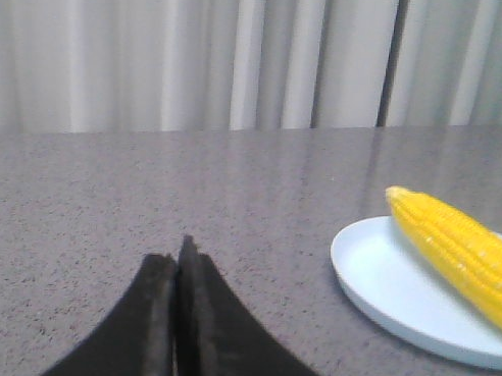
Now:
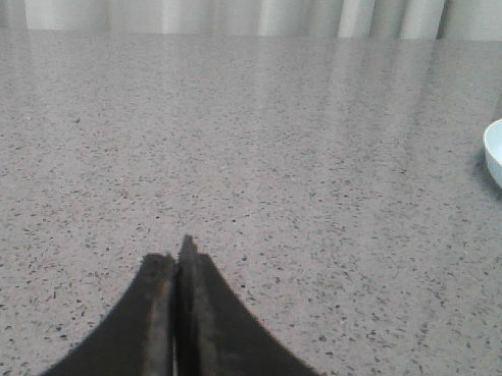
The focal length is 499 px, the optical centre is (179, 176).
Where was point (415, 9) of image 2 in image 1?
[291, 105]
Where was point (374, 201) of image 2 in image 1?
hidden
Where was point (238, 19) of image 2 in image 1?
[141, 118]
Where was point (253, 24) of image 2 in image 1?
[155, 122]
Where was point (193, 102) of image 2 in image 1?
[101, 217]
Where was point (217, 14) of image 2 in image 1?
[123, 113]
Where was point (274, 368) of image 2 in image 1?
on the gripper
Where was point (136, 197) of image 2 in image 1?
[49, 334]
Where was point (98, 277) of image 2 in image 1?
out of view
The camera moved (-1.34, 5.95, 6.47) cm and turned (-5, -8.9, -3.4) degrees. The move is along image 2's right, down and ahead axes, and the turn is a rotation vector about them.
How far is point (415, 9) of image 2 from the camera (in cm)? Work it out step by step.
Same point in image 1: (291, 105)
Lens distortion: small
Without the rotation = (291, 105) rotated by (5, 8.9, 3.4) degrees = (384, 65)
Parallax in y = 65 − 9 = 56 px
Pixels from centre = 65 − 176 = -111 px
Depth = (focal length × move down − pixels from centre × move ahead) ÷ parallax = (499 × 5.95 − (-111) × 6.47) ÷ 56 = (2969.05 − (-718.17)) ÷ 56 = 3687.22 ÷ 56 = 65.8 cm
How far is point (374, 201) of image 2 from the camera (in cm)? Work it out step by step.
Same point in image 1: hidden, so can't triangulate
Estimated depth ≈ 28.8 cm
